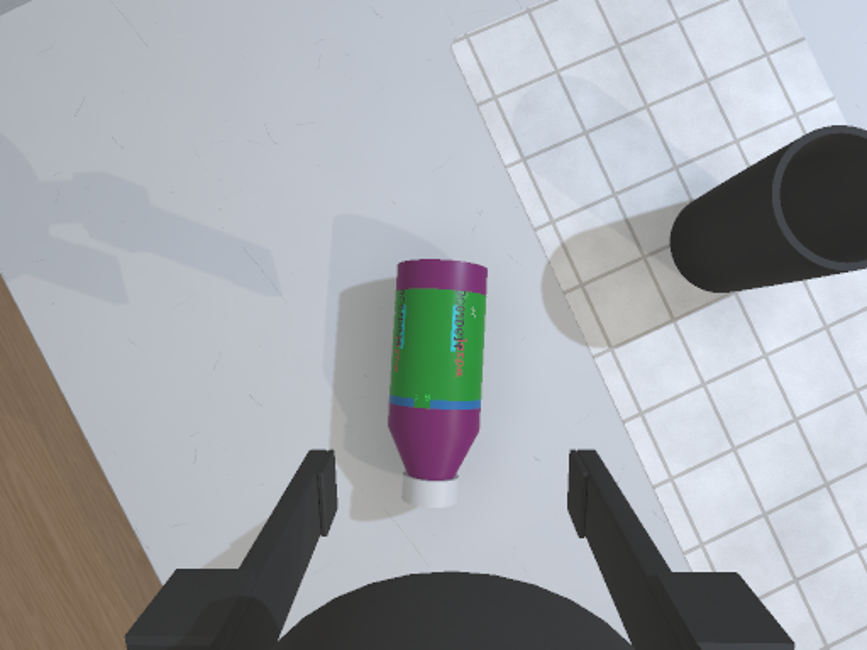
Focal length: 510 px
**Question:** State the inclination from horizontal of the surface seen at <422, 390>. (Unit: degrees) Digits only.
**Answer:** 18

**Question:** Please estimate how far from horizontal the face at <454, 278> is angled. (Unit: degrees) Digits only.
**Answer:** 13

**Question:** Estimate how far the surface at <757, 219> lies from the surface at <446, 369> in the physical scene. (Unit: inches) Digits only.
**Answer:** 6.2

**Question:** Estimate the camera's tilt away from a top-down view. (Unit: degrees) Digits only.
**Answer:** 4

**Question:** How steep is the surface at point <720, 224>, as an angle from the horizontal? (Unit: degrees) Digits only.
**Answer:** 89

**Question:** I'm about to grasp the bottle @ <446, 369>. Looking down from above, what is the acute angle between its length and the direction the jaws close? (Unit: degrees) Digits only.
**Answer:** 86

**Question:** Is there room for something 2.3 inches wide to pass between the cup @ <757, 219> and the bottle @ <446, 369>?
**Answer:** yes

